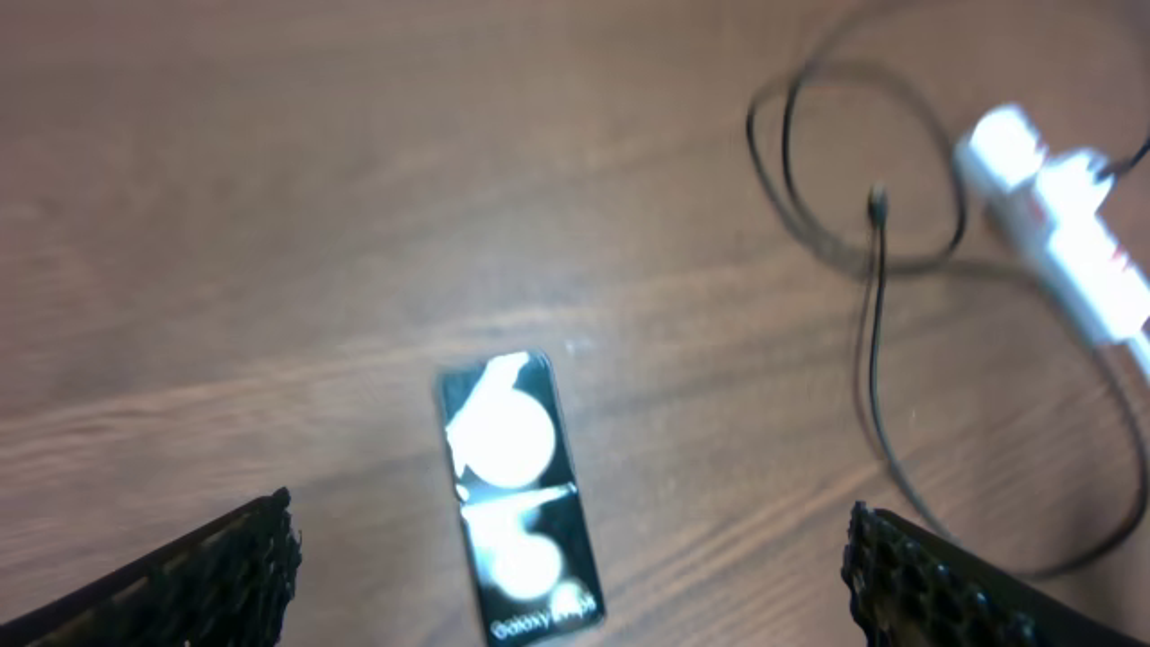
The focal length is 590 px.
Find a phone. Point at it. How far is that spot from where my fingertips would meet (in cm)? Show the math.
Where the fingertips would meet: pixel (570, 531), depth ≈ 9.5 cm
Phone: pixel (516, 487), depth ≈ 34.8 cm
Ahead = object depth − fingertip depth = 34.8 − 9.5 = 25.3 cm
Right of the fingertips ≈ -3.5 cm
Down from the fingertips ≈ 6.4 cm
Straight-line distance = √(ahead² + right² + down²) = √(25.3² + (-3.5)² + 6.4²) = 26.3 cm
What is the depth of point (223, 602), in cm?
7.9
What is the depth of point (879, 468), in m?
0.41
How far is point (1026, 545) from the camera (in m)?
0.42
